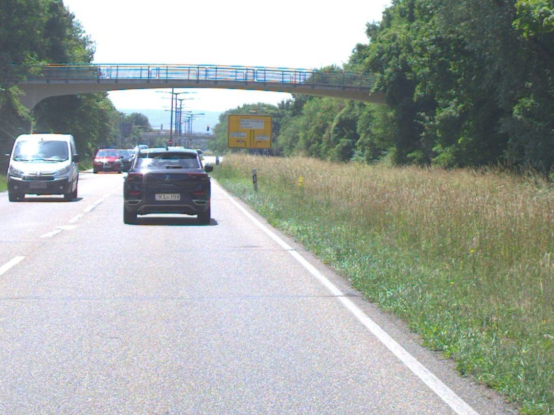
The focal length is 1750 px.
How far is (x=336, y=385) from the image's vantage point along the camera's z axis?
11392 millimetres

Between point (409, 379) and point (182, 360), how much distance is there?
1.81 metres

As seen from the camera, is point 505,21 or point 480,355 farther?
point 505,21

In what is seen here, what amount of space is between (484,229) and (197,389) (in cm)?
1269

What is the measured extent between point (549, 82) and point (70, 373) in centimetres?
5646

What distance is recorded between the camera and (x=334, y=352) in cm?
1332

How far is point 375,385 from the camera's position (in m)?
11.5

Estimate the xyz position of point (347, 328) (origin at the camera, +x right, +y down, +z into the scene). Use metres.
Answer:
(0.60, 1.02, 14.93)

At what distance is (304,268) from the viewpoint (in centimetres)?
2209

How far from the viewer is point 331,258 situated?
24.2 meters

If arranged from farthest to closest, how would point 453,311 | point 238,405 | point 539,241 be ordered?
point 539,241 > point 453,311 > point 238,405

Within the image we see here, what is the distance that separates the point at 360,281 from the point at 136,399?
9.43m

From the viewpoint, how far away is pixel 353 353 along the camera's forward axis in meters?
13.2

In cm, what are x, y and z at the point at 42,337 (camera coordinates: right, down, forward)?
(-190, 105, 1413)

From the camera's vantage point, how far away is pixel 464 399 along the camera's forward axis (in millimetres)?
10849

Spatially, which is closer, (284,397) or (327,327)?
(284,397)

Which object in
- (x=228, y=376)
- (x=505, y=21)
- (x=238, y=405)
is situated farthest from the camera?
(x=505, y=21)

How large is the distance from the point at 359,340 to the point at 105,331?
2.16 metres

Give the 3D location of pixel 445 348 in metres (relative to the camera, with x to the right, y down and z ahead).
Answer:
(1.27, 1.06, 13.33)

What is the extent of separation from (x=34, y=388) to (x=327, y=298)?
698 cm

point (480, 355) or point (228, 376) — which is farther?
point (480, 355)

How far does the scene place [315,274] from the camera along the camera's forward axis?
21127 mm

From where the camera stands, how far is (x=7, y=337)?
45.9ft
